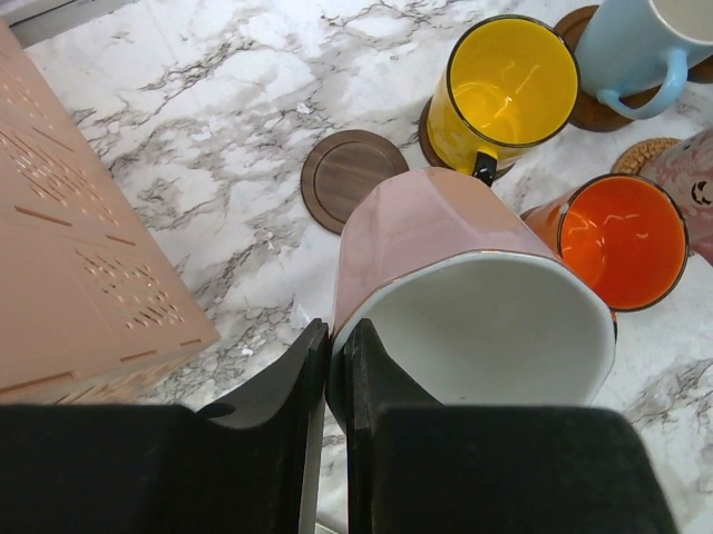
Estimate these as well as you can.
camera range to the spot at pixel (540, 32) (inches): 11.2
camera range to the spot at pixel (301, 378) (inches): 3.6
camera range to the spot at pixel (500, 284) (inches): 6.2
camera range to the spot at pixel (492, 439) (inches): 1.3
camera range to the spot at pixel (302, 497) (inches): 2.4
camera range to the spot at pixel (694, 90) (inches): 15.3
